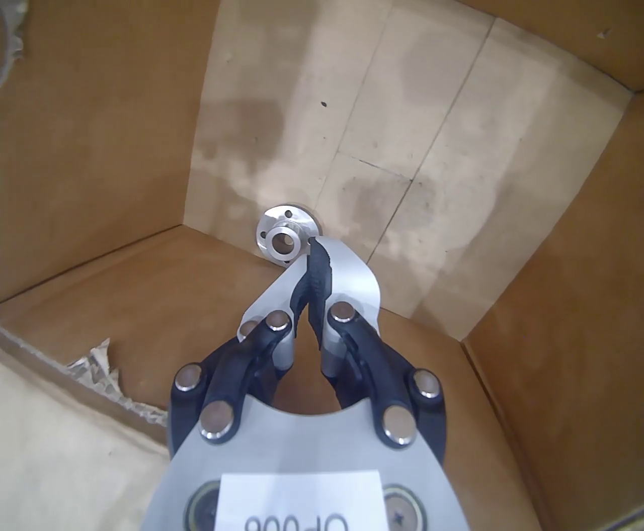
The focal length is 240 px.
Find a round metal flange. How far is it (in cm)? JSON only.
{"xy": [285, 229], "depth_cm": 19.6}
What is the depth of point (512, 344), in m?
0.170
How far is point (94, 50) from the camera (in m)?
0.099
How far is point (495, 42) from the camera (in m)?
0.141
